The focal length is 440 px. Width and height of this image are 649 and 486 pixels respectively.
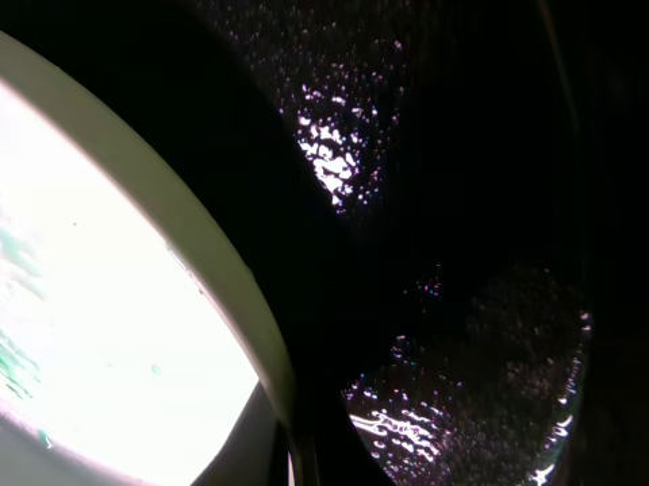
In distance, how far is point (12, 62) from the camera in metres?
0.069

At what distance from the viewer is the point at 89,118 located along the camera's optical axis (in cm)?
7.0

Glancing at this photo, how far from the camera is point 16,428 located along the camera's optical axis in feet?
0.555

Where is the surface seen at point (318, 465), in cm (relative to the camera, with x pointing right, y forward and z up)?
(-0.1, 5.9, -3.0)

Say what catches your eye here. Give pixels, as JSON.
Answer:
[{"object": "plate", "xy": [20, 243]}, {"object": "wet tray", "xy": [473, 335]}]

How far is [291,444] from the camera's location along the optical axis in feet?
0.213

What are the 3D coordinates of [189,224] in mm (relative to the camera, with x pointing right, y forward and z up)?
(-23, 73, 3)

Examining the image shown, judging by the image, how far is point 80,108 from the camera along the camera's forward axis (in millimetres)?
70

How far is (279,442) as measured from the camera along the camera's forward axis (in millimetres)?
64

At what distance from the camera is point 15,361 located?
13.9 centimetres

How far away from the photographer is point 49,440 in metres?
0.167
